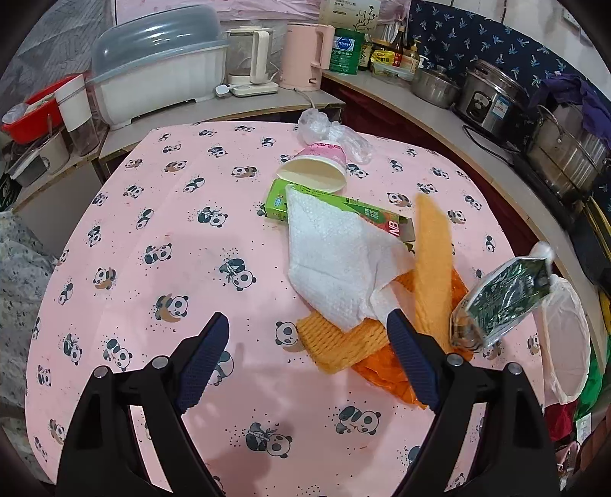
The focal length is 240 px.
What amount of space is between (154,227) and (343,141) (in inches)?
11.31

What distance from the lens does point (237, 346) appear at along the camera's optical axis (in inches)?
6.83

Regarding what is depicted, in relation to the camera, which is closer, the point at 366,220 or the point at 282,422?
the point at 282,422

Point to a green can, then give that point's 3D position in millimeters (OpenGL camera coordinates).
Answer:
(346, 50), at (139, 687, -594)

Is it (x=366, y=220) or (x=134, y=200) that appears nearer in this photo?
(x=366, y=220)

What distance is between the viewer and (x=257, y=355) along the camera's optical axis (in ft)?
0.56

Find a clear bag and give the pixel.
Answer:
[332,134]

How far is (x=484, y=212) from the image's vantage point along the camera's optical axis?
31.6 centimetres

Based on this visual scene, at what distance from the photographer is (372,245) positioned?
0.21 meters

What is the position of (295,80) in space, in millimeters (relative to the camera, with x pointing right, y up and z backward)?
(-33, 534, -613)

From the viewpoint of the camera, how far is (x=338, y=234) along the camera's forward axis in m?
0.22

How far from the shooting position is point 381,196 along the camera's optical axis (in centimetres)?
30.5

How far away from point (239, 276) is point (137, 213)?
176 millimetres

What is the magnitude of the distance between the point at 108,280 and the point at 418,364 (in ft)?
0.92

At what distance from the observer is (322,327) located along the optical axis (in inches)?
7.04

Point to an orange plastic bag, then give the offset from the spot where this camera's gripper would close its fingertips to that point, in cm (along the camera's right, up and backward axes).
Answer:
[386,375], offset (6.5, -6.8, -3.3)

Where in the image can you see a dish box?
[160,77]

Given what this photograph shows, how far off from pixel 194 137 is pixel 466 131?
0.72 metres

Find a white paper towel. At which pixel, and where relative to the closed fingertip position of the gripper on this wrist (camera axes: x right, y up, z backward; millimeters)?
(336, 260), offset (27, 24, -76)

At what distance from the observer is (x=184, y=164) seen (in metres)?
0.31

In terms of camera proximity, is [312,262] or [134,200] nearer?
[312,262]

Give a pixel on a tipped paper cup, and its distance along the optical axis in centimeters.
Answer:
(317, 168), 26.6 centimeters

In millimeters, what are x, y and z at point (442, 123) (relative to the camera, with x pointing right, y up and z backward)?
(378, 344, -505)
